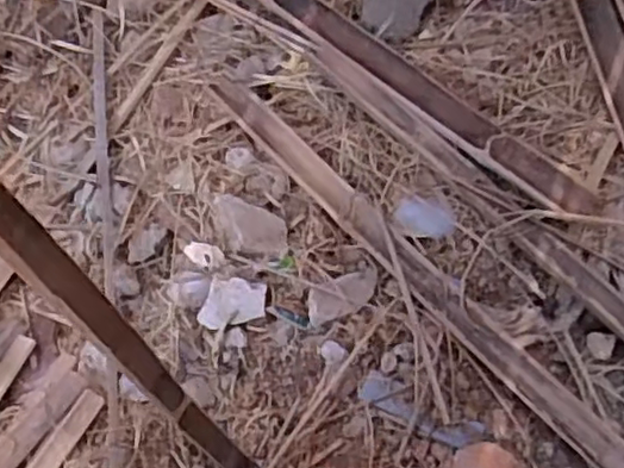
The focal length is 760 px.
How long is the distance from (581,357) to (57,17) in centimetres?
87.3

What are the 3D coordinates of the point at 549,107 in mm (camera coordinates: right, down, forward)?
(312, -165, 1027)

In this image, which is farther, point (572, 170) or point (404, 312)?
point (572, 170)

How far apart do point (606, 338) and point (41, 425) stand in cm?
64.0

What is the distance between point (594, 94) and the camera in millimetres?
1036

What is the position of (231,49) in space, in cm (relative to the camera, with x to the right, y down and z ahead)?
(-11.7, -26.5, 110.8)

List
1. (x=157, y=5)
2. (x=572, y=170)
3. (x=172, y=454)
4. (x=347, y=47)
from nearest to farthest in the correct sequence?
1. (x=172, y=454)
2. (x=572, y=170)
3. (x=347, y=47)
4. (x=157, y=5)

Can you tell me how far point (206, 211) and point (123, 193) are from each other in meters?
0.112

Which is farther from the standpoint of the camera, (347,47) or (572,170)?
(347,47)

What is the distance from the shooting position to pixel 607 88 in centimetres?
102.0

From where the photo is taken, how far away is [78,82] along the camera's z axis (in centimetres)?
106.7

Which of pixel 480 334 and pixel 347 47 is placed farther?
pixel 347 47

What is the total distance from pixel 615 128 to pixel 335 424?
52.6 cm

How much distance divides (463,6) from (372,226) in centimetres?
45.7

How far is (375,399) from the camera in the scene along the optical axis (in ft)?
2.693

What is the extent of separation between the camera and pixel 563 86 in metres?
1.053

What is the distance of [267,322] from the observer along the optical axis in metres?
0.879

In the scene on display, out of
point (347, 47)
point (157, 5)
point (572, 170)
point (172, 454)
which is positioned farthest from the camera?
point (157, 5)

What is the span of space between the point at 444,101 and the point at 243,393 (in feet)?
1.462

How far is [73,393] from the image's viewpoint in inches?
31.51

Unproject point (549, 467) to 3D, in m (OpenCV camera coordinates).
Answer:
(0.248, 0.246, 0.803)

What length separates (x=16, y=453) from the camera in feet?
2.510

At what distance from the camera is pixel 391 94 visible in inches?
39.45
